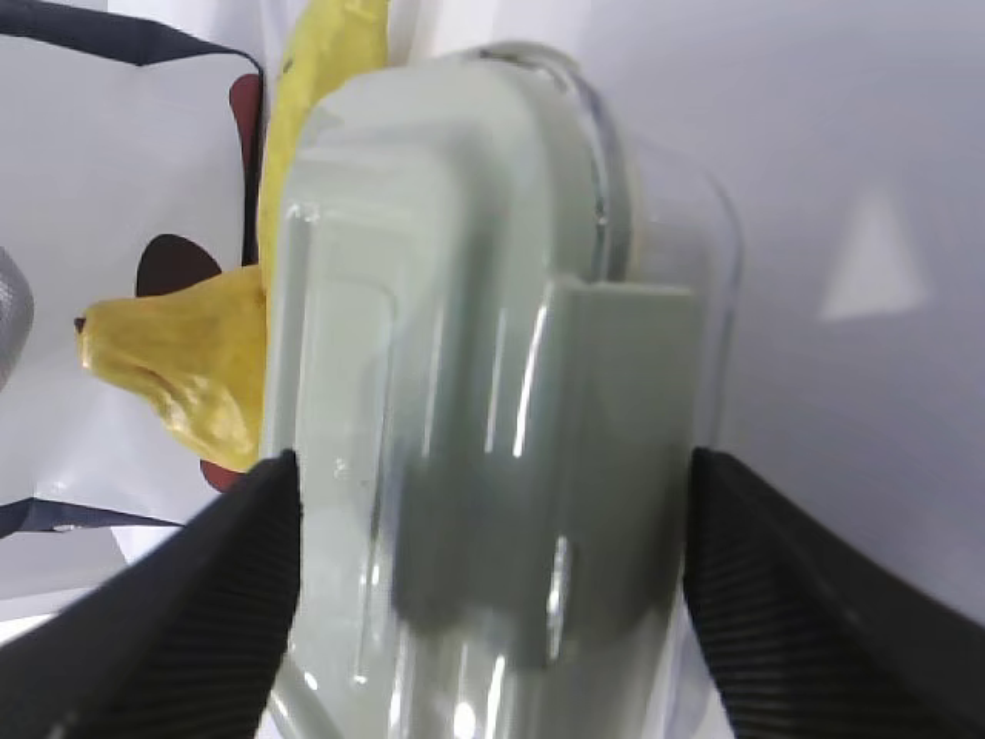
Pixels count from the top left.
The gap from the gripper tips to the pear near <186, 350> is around 6.4 inches.
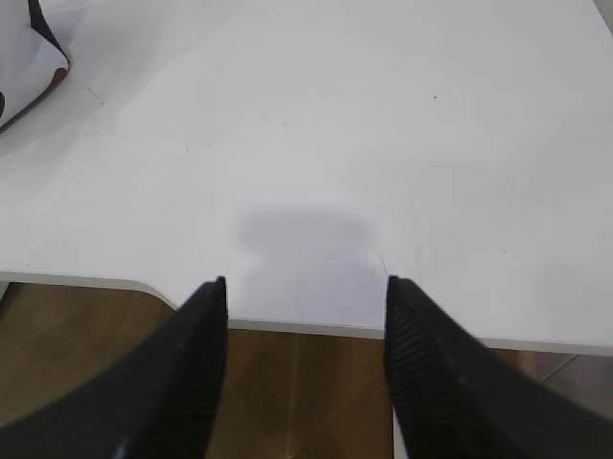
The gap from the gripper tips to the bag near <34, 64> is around 17.5 inches.
